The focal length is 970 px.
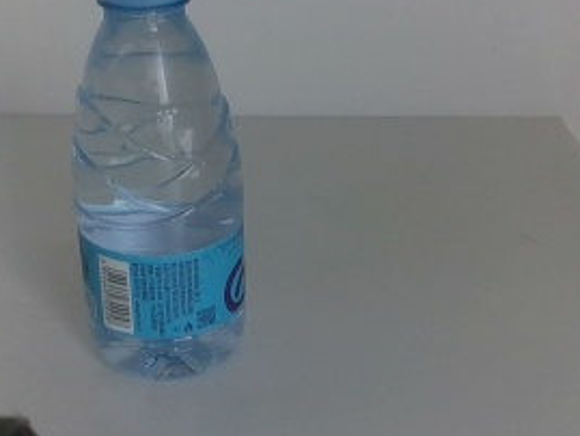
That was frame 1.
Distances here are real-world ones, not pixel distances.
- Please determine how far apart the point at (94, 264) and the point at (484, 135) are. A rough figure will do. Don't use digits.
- Thirty-five centimetres.
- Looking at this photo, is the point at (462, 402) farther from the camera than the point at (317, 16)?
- No.
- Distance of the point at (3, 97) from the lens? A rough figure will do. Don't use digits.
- Sixty-five centimetres.
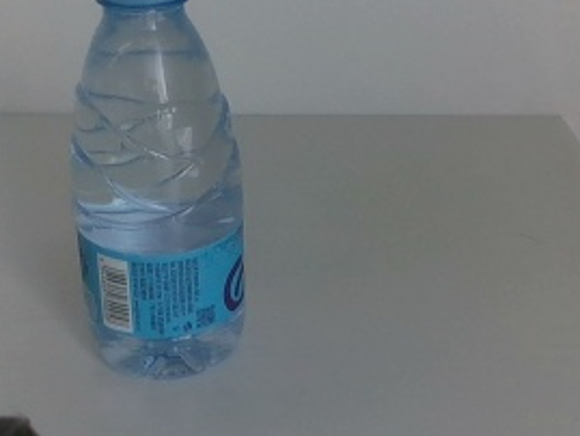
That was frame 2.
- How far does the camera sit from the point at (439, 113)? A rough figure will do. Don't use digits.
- Sixty-eight centimetres.
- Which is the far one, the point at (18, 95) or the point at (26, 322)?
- The point at (18, 95).
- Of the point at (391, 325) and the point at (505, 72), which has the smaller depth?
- The point at (391, 325).
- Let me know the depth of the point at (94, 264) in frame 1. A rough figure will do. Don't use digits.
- Thirty-seven centimetres.
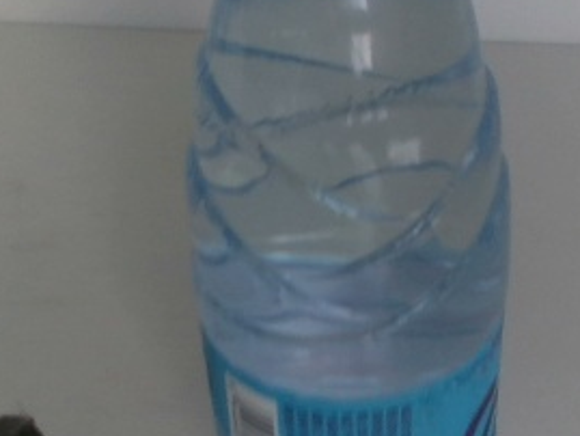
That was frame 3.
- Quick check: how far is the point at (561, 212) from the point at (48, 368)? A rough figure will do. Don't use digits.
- Nineteen centimetres.
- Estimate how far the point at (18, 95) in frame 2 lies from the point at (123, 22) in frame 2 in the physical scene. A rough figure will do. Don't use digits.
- Thirty-three centimetres.
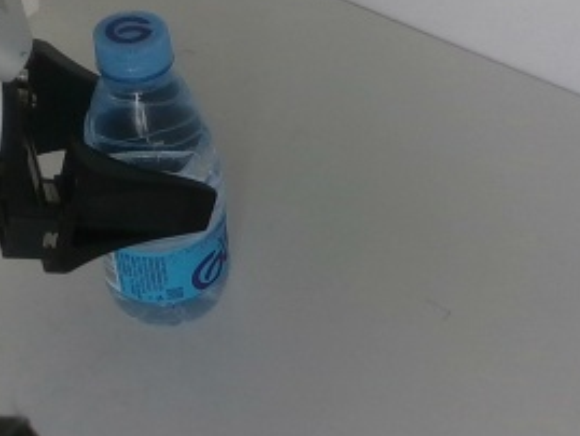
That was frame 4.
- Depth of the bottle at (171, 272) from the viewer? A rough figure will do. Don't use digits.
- Forty-nine centimetres.
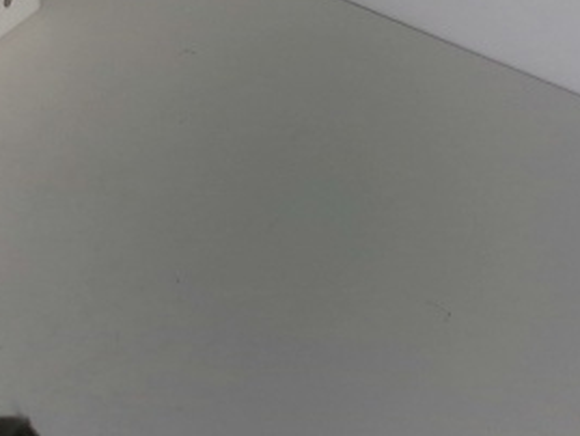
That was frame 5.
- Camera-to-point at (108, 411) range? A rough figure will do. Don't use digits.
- Forty-nine centimetres.
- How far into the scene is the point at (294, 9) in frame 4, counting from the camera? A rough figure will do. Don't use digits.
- Seventy-three centimetres.
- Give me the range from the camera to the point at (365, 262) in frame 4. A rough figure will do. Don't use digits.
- Fifty-six centimetres.
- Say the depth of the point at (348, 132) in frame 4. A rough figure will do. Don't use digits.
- Sixty-four centimetres.
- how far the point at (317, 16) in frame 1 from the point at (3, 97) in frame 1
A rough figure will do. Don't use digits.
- Twenty-two centimetres.
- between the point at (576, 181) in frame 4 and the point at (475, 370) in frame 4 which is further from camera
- The point at (576, 181) in frame 4.
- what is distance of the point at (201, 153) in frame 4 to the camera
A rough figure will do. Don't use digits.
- Forty-five centimetres.
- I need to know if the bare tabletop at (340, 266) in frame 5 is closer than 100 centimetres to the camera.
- Yes.
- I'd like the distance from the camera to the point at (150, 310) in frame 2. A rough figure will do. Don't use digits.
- Thirty-seven centimetres.
